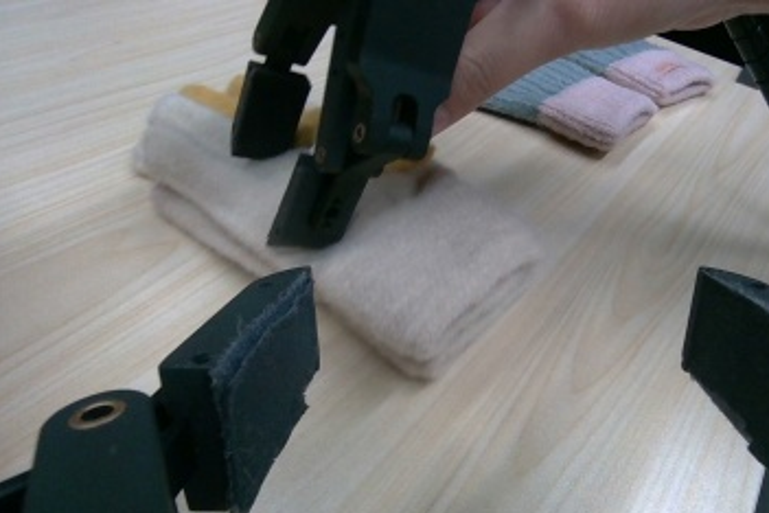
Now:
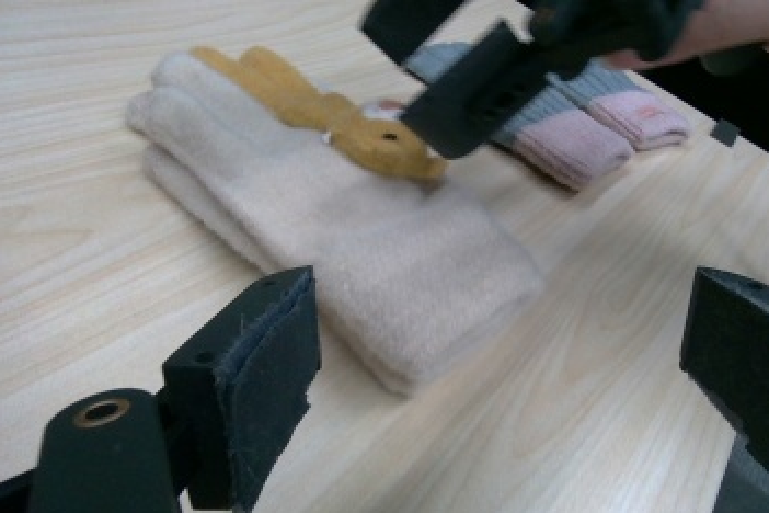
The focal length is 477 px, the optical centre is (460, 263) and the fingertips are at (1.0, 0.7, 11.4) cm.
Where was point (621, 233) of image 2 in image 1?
[653, 186]
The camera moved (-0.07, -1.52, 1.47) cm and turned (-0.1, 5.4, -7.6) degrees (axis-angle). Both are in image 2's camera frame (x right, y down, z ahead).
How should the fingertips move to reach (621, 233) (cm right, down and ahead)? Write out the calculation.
In image 1: (653, 186)
Lens distortion: small
With the camera's turn undone = (653, 186) rotated by (0.1, -5.4, 7.6) degrees = (611, 210)
Parallax in y = 210 - 233 = -23 px
Pixels from centre = 210 - 263 = -53 px
Depth = (focal length · move down - pixels from centre · move ahead) / parallax = (477 · (-1.52) - (-53) · 1.47) / (-23) = (-725.04 - (-77.91)) / (-23) = -647.13 / (-23) = 28.1 cm
Right of the camera = (x - centre x) · depth / focal length = (621 - 460) · 28.1 / 477 = 9.5 cm
Down from the camera = (y - centre y) · depth / focal length = (233 - 263) · 28.1 / 477 = -1.8 cm
Offset = (right, down, depth) - fingertips = (9.5, -1.8, 28.1) - (1.0, 0.7, 11.4) = (8.5, -2.5, 16.7) cm
Would the fingertips close on that exact spot? no
